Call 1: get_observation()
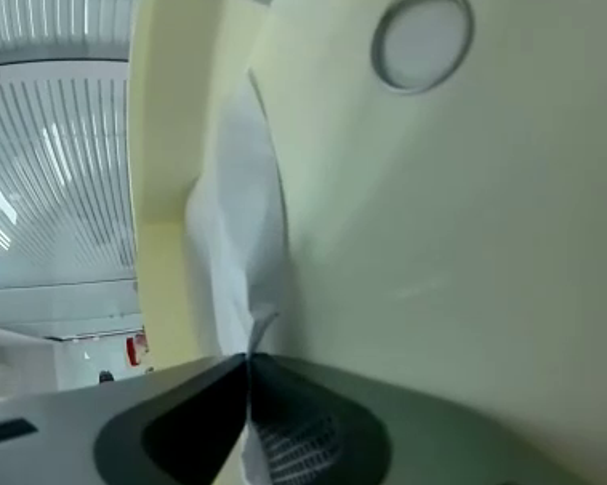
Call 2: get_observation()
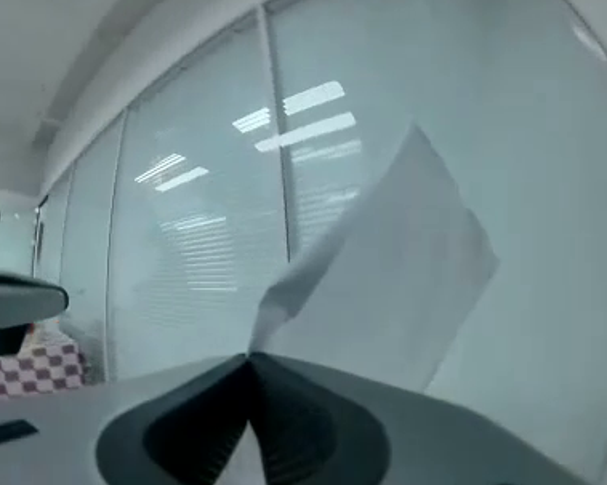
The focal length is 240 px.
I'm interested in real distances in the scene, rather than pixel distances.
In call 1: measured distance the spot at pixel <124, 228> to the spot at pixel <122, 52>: 548mm
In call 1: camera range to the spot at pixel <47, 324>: 1249mm
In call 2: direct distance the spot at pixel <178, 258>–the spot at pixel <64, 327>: 1473mm
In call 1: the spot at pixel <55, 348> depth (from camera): 2000mm
